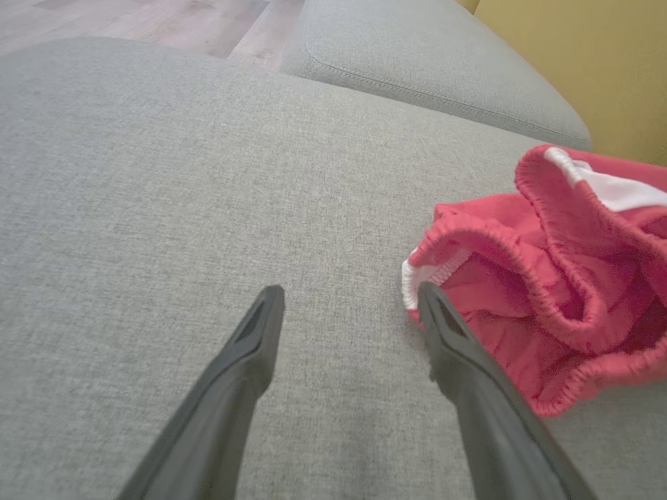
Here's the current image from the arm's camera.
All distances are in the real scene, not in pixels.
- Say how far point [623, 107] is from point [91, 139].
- I'd say 78.6 cm.
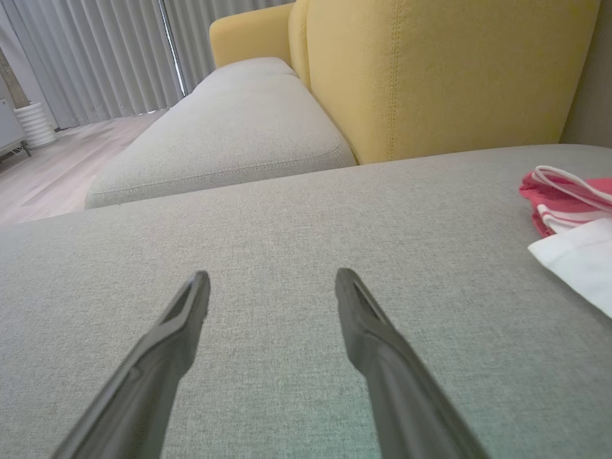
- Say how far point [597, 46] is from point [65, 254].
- I'd say 73.1 cm.
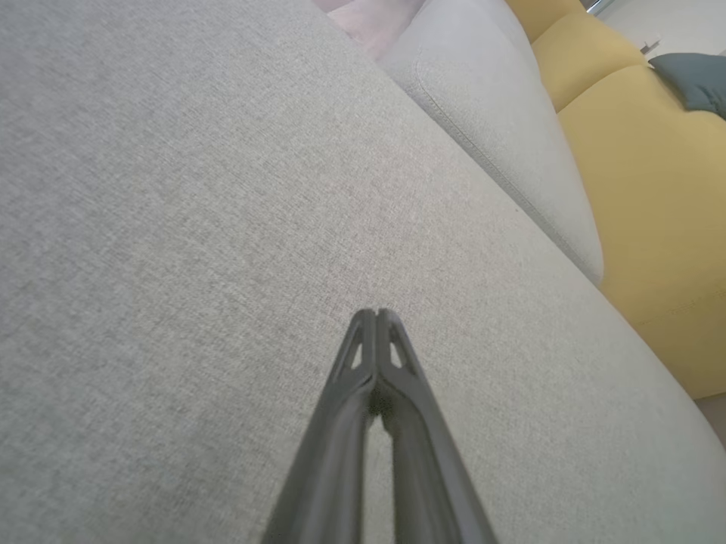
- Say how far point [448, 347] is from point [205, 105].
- I'd say 17.5 cm.
